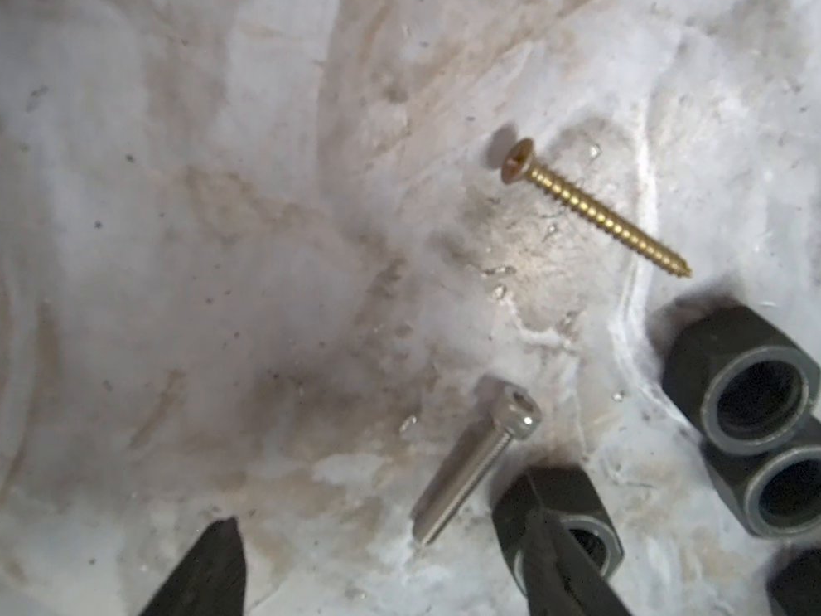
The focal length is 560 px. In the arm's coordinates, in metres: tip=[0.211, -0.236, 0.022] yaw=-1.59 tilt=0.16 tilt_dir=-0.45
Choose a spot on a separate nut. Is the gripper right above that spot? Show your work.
Separate nut: pixel (581, 511)
Where the gripper would land: (376, 487)
Error right in the picture ≈ 0.037 m
Error up in the picture ≈ 0.003 m
Picture right, in the arm's axes = (cos(yaw), sin(yaw)) = (cos(-1.59), sin(-1.59)) = (-0.019, -1.000)
Picture up, in the arm's axes = (-sin(yaw), cos(yaw)) = (1.000, -0.019)
Move = error right * picture right + error up * picture up = 0.037 * (-0.019, -1.000) + 0.003 * (1.000, -0.019) = (0.002, -0.037) m
New position = tip + move = (0.211, -0.236) + (0.002, -0.037) = (0.213, -0.273) m
Distance to move = sqrt(0.002^2 + (-0.037)^2) = 0.037 m
Lined up (within 0.02 m)? 0.037 >= 0.02, so no
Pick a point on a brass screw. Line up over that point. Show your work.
Brass screw: pixel (593, 210)
Where the gripper would land: (376, 487)
Error right in the picture ≈ 0.035 m
Error up in the picture ≈ 0.054 m
Picture right, in the arm's axes = (cos(yaw), sin(yaw)) = (cos(-1.59), sin(-1.59)) = (-0.019, -1.000)
Picture up, in the arm's axes = (-sin(yaw), cos(yaw)) = (1.000, -0.019)
Move = error right * picture right + error up * picture up = 0.035 * (-0.019, -1.000) + 0.054 * (1.000, -0.019) = (0.053, -0.036) m
New position = tip + move = (0.211, -0.236) + (0.053, -0.036) = (0.264, -0.272) m
Distance to move = sqrt(0.053^2 + (-0.036)^2) = 0.064 m
Lined up already (within 0.02 m)? 0.064 >= 0.02, so no
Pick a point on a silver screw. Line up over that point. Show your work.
Silver screw: pixel (471, 468)
Where the gripper would land: (376, 487)
Error right in the picture ≈ 0.019 m
Error up in the picture ≈ 0.004 m
Picture right, in the arm's axes = (cos(yaw), sin(yaw)) = (cos(-1.59), sin(-1.59)) = (-0.019, -1.000)
Picture up, in the arm's axes = (-sin(yaw), cos(yaw)) = (1.000, -0.019)
Move = error right * picture right + error up * picture up = 0.019 * (-0.019, -1.000) + 0.004 * (1.000, -0.019) = (0.004, -0.019) m
New position = tip + move = (0.211, -0.236) + (0.004, -0.019) = (0.215, -0.255) m
Distance to move = sqrt(0.004^2 + (-0.019)^2) = 0.019 m
Lined up already (within 0.02 m)? 0.019 < 0.02, so yes
